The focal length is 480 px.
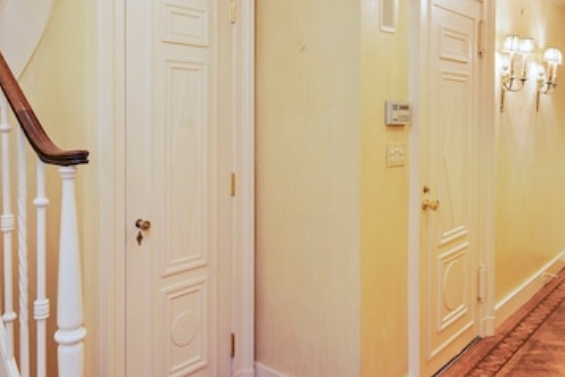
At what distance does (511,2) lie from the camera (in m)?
3.49

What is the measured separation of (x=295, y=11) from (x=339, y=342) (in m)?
1.54

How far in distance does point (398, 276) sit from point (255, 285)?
709 mm

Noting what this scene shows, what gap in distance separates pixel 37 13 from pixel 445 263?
2.49 meters

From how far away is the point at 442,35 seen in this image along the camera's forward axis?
2664mm

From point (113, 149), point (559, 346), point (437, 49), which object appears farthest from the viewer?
point (559, 346)

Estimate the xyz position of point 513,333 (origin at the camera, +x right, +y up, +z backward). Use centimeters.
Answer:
(148, -92, -344)

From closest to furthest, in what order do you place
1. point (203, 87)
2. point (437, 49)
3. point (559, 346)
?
1. point (203, 87)
2. point (437, 49)
3. point (559, 346)

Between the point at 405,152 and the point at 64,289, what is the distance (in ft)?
5.64

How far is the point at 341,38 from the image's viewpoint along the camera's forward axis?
211 cm

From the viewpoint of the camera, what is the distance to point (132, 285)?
199cm

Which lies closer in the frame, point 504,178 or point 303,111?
point 303,111

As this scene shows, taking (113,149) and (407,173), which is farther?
(407,173)

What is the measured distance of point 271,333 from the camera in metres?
2.53

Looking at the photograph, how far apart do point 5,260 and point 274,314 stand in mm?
1392

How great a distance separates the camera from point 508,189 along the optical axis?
3.60 meters

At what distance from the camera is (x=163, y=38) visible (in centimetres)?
198

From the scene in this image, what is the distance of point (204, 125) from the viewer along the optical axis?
2.21m

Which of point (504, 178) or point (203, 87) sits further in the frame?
point (504, 178)

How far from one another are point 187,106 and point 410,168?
1.15 meters

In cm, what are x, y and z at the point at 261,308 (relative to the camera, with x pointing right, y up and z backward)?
(-12, -61, -255)

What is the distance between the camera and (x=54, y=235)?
1.89 m

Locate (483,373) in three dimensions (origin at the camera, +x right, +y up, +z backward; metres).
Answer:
(1.08, -1.00, -2.90)
